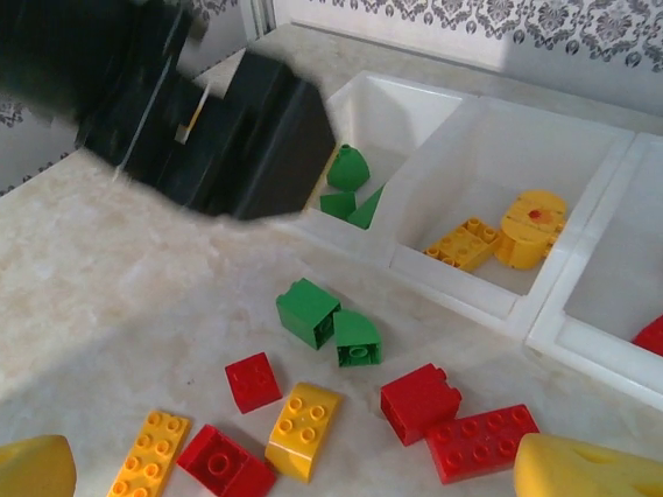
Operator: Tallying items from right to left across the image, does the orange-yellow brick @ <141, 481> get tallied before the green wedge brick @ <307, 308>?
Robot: No
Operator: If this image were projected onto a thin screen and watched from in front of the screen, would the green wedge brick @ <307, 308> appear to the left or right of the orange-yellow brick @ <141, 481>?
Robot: Right
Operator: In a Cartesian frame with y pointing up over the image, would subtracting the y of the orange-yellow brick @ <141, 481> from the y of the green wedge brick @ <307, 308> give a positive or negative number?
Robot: Positive
